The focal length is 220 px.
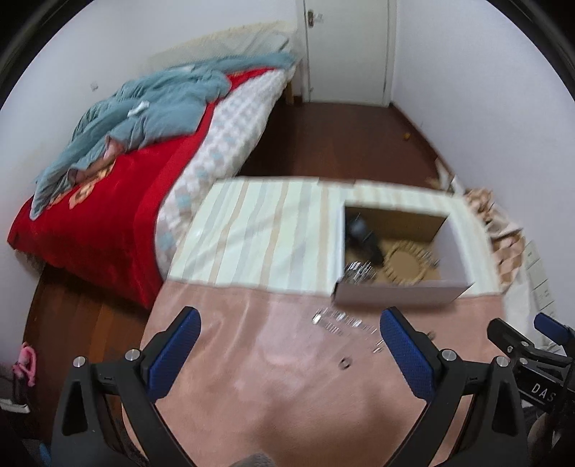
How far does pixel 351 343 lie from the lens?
244 mm

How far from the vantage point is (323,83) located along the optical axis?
174.0cm

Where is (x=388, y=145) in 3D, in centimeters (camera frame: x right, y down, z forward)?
(69.9, -69.4, 133.1)

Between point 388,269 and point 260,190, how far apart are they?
0.271 meters

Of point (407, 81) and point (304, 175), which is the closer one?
point (304, 175)

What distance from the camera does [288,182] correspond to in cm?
42.6

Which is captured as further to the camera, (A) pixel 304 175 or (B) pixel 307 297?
(A) pixel 304 175

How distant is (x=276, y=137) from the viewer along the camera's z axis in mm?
1439

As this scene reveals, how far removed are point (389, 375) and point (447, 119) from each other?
57.95 inches

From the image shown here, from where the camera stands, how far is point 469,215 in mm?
345

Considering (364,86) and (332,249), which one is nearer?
(332,249)

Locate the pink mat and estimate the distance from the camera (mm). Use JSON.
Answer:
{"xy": [252, 323], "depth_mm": 266}

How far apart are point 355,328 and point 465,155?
1.228 m

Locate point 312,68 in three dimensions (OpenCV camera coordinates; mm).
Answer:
(218, -1685, 1607)

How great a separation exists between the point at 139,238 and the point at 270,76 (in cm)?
123.7

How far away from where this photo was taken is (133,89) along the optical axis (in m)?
0.642

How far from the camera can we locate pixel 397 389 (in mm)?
199

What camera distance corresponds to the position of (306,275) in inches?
11.96
